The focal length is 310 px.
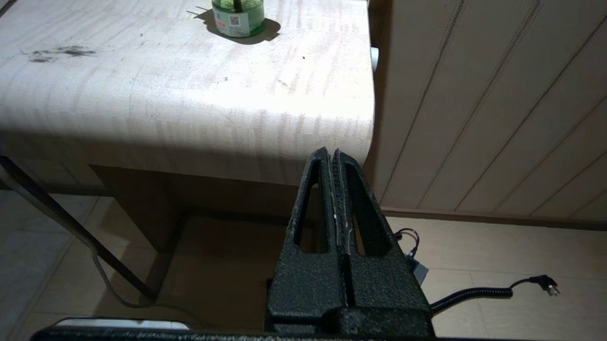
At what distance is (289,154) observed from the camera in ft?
0.655

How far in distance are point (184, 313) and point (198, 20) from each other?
765 millimetres

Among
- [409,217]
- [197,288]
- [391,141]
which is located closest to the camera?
[391,141]

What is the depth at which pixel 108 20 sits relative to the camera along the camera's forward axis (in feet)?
0.849

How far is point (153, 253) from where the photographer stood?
34.14 inches

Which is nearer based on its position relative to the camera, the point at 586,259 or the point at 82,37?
the point at 82,37

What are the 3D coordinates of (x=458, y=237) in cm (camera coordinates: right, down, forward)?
(48.1, 20.7, 93.3)

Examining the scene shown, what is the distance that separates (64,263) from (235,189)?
509 millimetres

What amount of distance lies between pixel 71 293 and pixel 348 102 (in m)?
0.939

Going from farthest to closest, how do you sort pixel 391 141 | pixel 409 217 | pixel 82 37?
pixel 409 217 → pixel 391 141 → pixel 82 37

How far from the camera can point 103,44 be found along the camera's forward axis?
0.238 metres

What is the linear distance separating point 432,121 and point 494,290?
54.5 centimetres

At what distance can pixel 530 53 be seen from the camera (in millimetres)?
500

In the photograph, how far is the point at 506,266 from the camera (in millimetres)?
877

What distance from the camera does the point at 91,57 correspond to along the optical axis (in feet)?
0.744

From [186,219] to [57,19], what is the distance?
76.6cm

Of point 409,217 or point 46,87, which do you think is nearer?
point 46,87

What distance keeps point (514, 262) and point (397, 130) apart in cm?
58.3

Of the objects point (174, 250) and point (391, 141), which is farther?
point (174, 250)

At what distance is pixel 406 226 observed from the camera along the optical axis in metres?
0.957

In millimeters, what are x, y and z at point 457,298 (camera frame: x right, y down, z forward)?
(426, 354, 829)

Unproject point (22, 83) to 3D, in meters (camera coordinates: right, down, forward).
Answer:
(-0.195, -0.060, 0.212)

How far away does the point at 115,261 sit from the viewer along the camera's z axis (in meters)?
0.638
